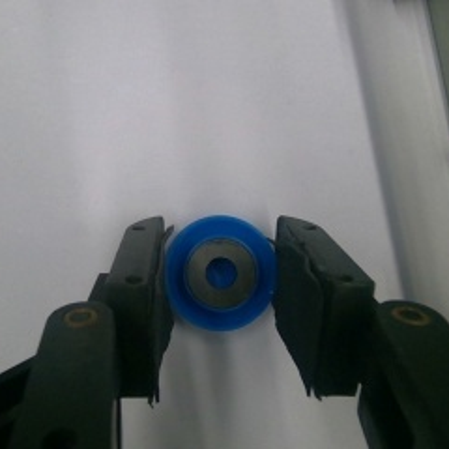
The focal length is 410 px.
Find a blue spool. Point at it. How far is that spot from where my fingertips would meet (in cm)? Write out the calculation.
Where the fingertips would meet: pixel (216, 248), depth ≈ 11.2 cm
Blue spool: pixel (219, 255), depth ≈ 10.2 cm
Ahead = object depth - fingertip depth = 10.2 - 11.2 = -1.0 cm
Right of the fingertips ≈ 0.0 cm
Down from the fingertips ≈ 0.1 cm
Total distance = √(ahead² + right² + down²) = √((-1.0)² + 0.0² + 0.1²) = 1.0 cm
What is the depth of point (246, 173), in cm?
11.2
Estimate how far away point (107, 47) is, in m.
0.12
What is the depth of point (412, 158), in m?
0.11
